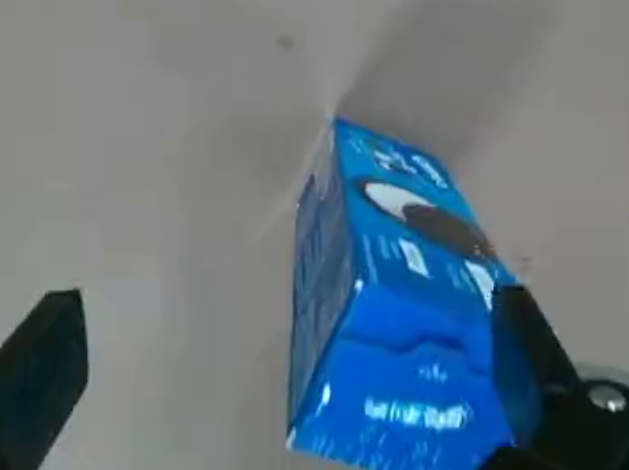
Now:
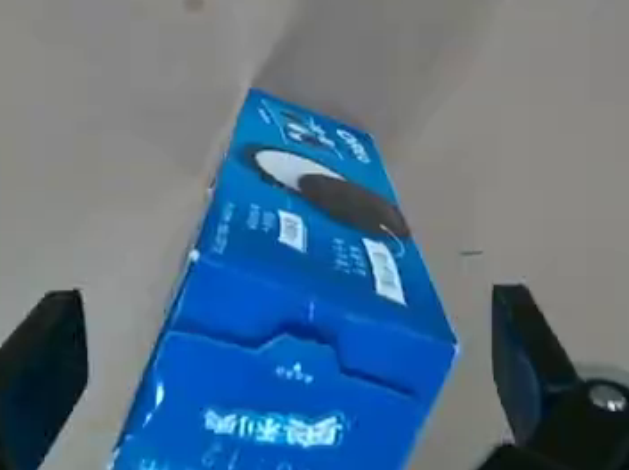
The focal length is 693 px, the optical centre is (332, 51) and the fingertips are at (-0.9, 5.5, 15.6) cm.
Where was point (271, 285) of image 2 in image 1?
[415, 305]
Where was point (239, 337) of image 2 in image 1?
[391, 344]
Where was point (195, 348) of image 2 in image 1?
[358, 352]
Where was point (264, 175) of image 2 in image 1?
[376, 206]
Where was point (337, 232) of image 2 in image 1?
[445, 256]
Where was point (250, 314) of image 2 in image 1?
[399, 327]
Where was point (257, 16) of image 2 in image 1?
[340, 52]
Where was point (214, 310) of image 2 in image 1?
[373, 324]
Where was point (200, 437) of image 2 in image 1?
[360, 420]
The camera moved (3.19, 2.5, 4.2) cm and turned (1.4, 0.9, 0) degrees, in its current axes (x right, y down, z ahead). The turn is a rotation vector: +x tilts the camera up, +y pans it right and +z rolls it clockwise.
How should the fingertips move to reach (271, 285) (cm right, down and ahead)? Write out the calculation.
In image 1: (415, 305)
Lens distortion: small
Without the rotation = (415, 305) rotated by (-1.4, -0.9, 0) degrees = (405, 324)
Parallax in x = 405 - 271 = 134 px
Pixels from centre = 405 - 332 = 73 px
Depth = (focal length * move right - pixels from centre * move ahead) / parallax = (693 * 3.19 - 73 * 4.2) / 134 = (2210.67 - 306.6) / 134 = 1904.07 / 134 = 14.2 cm
Right of the camera = (x - centre x) * depth / focal length = (271 - 332) * 14.2 / 693 = -1.2 cm
Down from the camera = (y - centre y) * depth / focal length = (285 - 51) * 14.2 / 693 = 4.8 cm
Offset = (right, down, depth) - fingertips = (-1.2, 4.8, 14.2) - (-0.9, 5.5, 15.6) = (-0.3, -0.7, -1.4) cm
Is that point where the fingertips would close? yes
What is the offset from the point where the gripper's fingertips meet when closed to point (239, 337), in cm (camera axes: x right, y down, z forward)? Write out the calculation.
In image 1: (391, 344)
Lens distortion: small
Without the rotation = (391, 344) rotated by (-1.4, -0.9, 0) degrees = (381, 364)
Parallax in x = 381 - 239 = 142 px
Pixels from centre = 381 - 332 = 49 px
Depth = (focal length * move right - pixels from centre * move ahead) / parallax = (693 * 3.19 - 49 * 4.2) / 142 = (2210.67 - 205.8) / 142 = 2004.87 / 142 = 14.1 cm
Right of the camera = (x - centre x) * depth / focal length = (239 - 332) * 14.1 / 693 = -1.9 cm
Down from the camera = (y - centre y) * depth / focal length = (337 - 51) * 14.1 / 693 = 5.8 cm
Offset = (right, down, depth) - fingertips = (-1.9, 5.8, 14.1) - (-0.9, 5.5, 15.6) = (-1.0, 0.3, -1.5) cm
Is that point where the fingertips would close? yes
